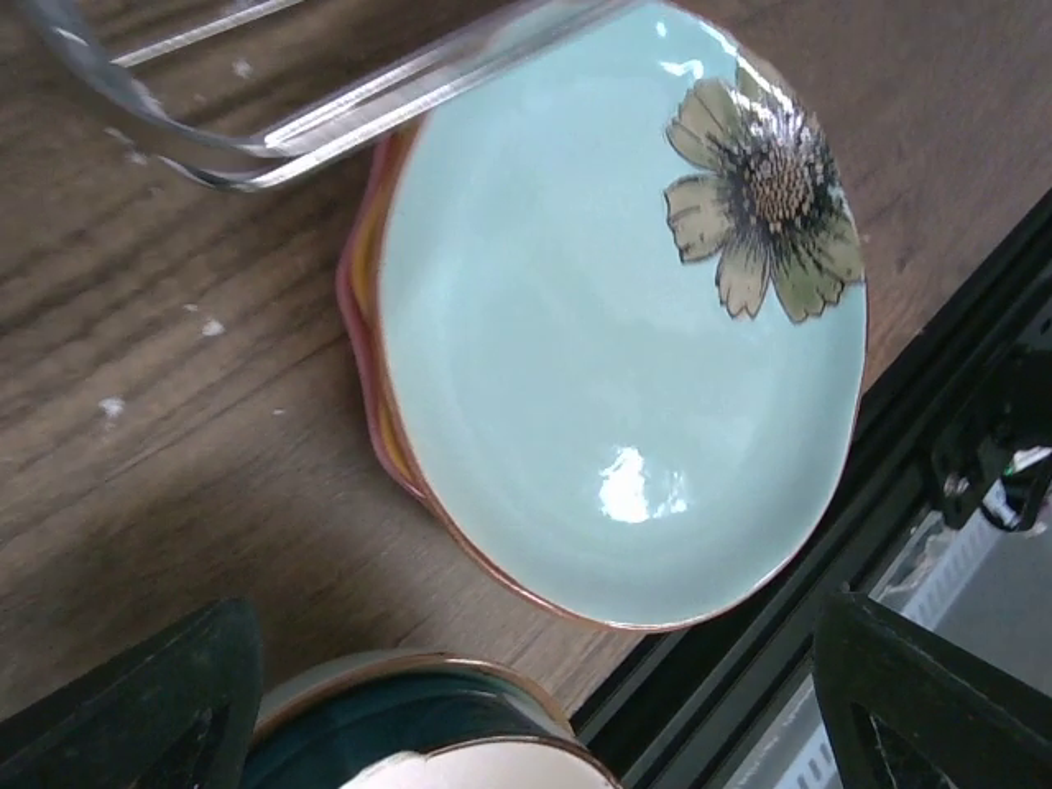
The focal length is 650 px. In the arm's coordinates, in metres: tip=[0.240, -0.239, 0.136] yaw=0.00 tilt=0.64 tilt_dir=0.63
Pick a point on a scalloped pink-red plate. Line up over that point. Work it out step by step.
Scalloped pink-red plate: pixel (354, 288)
Going straight down, the gripper lands at: (328, 486)
Error right in the image ≈ 0.000 m
Error up in the image ≈ 0.059 m
Image right, in the arm's axes = (cos(yaw), sin(yaw)) = (cos(0.00), sin(0.00)) = (1.000, 0.000)
Image up, in the arm's axes = (-sin(yaw), cos(yaw)) = (0.000, 1.000)
Move = error right × image right + error up × image up = 0.000 × (1.000, 0.000) + 0.059 × (0.000, 1.000) = (0.000, 0.059) m
Goal = tip + move = (0.240, -0.239) + (0.000, 0.059) = (0.240, -0.180) m
Length of the move = √(0.000² + 0.059²) = 0.059 m
Lined up before moving (within 0.02 m)? 0.059 ≥ 0.02, so no
